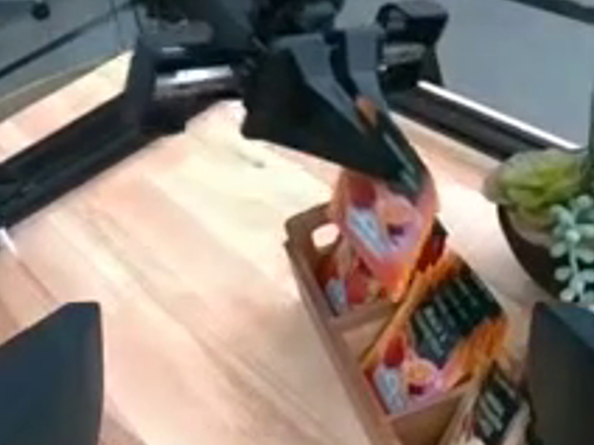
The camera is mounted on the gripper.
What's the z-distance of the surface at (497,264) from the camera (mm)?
586 mm
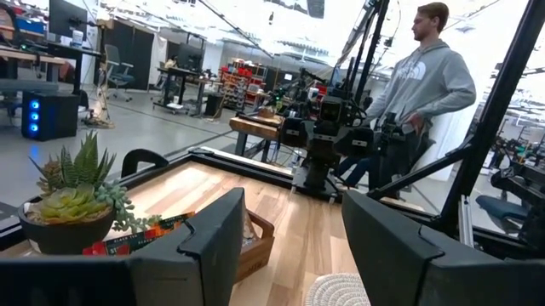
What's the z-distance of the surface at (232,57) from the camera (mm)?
5644 mm
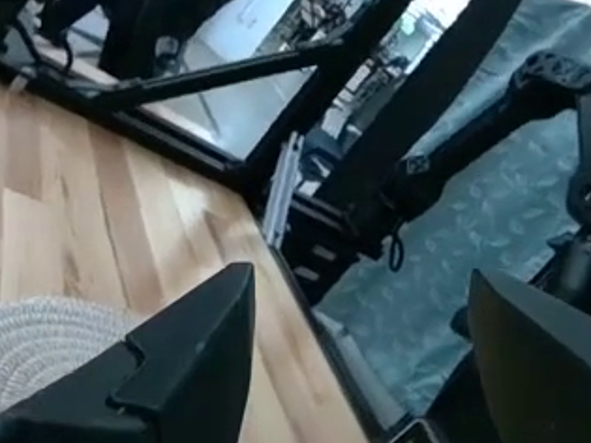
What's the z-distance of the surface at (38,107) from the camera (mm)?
624 mm
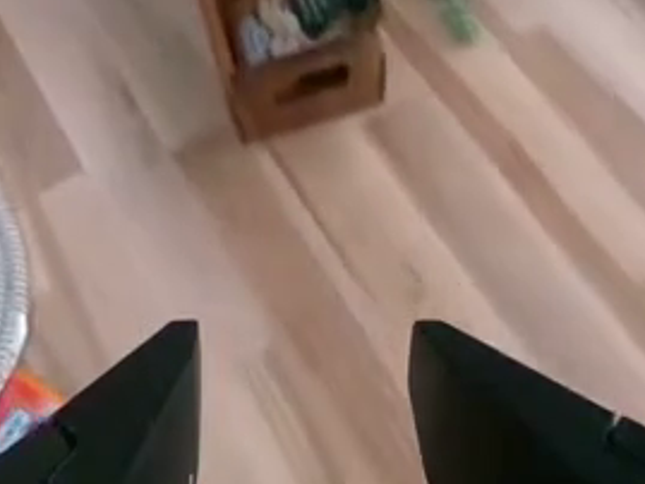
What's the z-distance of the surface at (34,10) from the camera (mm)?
441 mm
